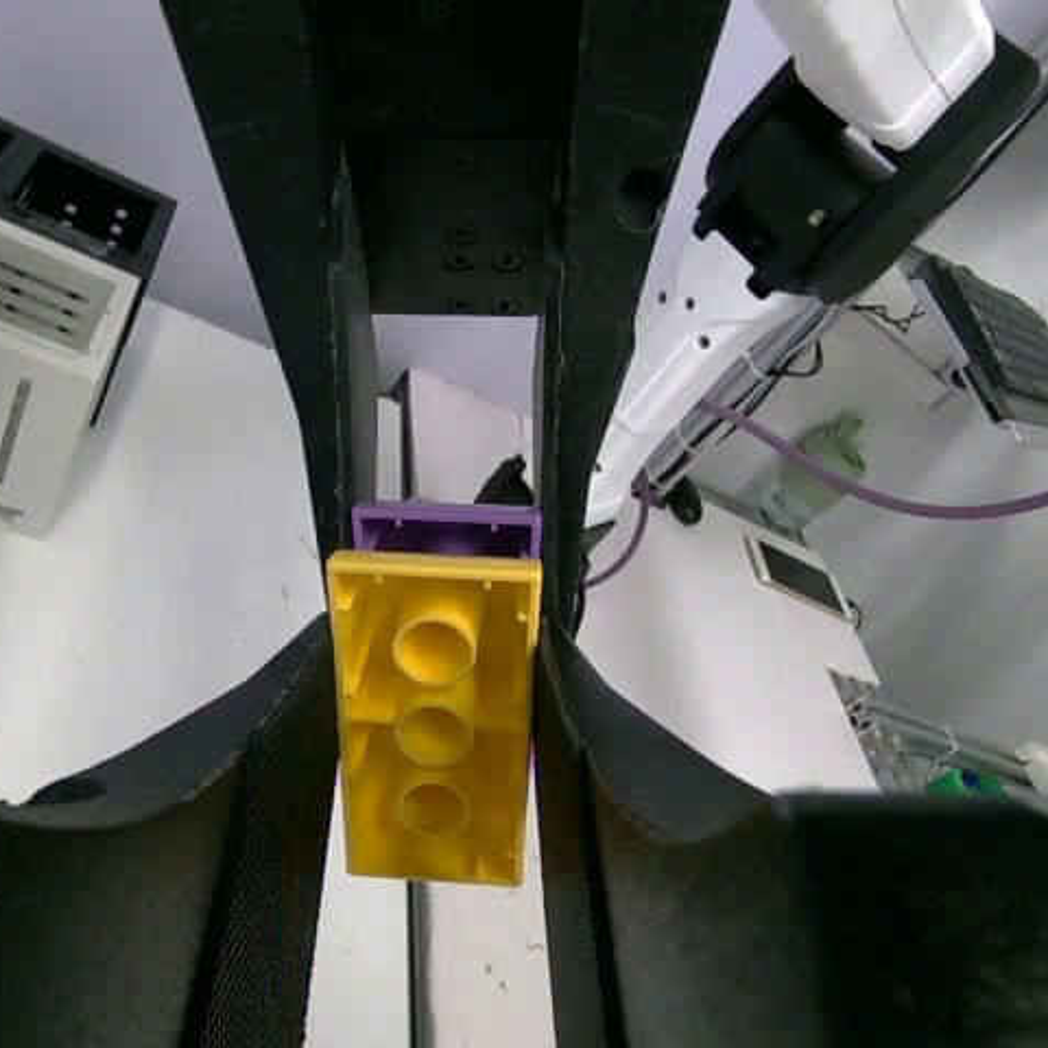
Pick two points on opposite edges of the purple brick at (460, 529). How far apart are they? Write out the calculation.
True span ≈ 3.1 cm
Opposite edges: (353, 524), (539, 533)
Apparent span = sqrt((539 - 353)^2 + (533 - 524)^2) = 186 px
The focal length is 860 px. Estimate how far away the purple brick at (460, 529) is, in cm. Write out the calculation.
Distance = focal length * true span / apparent span = 860 * 3.1 / 186 = 14.3 cm
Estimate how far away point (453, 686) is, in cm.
13.6
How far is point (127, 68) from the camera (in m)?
0.632
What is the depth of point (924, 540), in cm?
128.3
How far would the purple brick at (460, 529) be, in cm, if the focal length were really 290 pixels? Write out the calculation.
Distance = focal length * true span / apparent span = 290 * 3.1 / 186 = 4.8 cm
